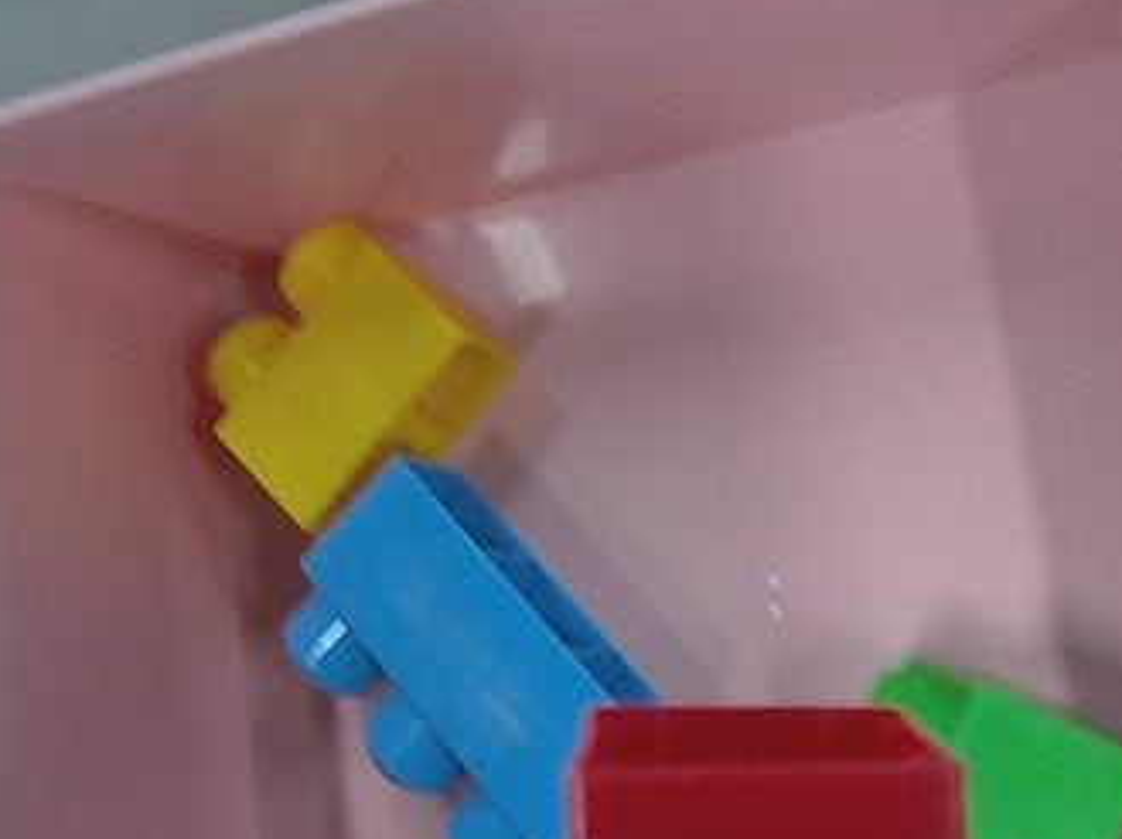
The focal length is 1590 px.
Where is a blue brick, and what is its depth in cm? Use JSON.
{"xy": [434, 601], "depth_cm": 36.9}
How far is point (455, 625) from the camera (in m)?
0.367
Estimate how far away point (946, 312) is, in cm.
37.0
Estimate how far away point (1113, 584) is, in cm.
35.2
